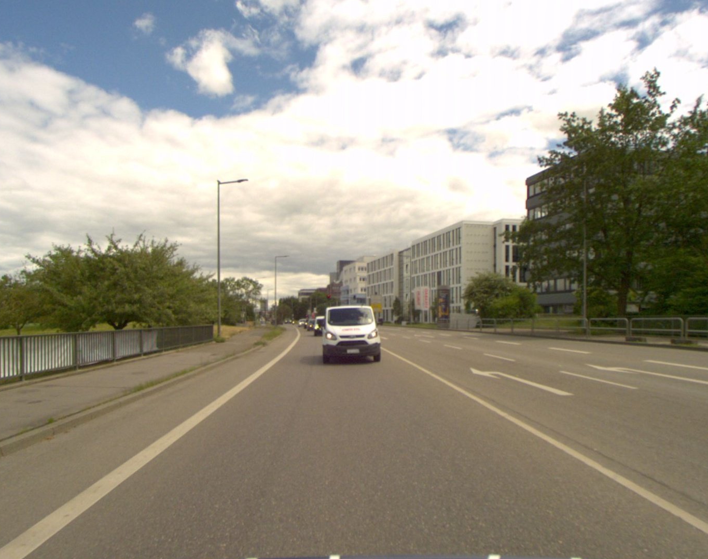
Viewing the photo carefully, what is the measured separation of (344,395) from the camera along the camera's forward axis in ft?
32.4

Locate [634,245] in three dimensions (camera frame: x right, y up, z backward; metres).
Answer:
(16.11, 1.86, -28.24)

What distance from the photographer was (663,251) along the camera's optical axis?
96.8 feet

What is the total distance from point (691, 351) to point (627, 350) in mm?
2309

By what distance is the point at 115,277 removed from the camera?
23103mm

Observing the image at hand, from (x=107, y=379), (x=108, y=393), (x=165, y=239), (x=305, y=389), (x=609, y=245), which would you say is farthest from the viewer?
(x=609, y=245)

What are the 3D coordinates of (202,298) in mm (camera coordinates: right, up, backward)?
(-9193, -1211, -28033)

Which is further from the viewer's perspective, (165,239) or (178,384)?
(165,239)

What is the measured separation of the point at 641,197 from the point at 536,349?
17298mm

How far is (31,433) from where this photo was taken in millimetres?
6229

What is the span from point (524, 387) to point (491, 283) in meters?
39.0

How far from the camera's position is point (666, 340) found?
22.1 meters

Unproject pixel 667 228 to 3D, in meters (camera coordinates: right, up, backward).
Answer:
(18.70, 2.95, -29.51)

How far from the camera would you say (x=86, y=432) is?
267 inches

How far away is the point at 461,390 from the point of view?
33.6ft

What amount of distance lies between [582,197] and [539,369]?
22265 millimetres

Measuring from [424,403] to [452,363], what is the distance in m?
7.28

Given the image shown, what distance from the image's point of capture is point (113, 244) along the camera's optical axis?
2609cm

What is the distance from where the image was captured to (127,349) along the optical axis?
15218mm

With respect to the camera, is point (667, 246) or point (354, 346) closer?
point (354, 346)

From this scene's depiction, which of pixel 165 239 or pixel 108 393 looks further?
pixel 165 239

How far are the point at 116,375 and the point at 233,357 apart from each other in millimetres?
6064

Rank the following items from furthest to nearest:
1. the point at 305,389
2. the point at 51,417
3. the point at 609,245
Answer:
the point at 609,245, the point at 305,389, the point at 51,417
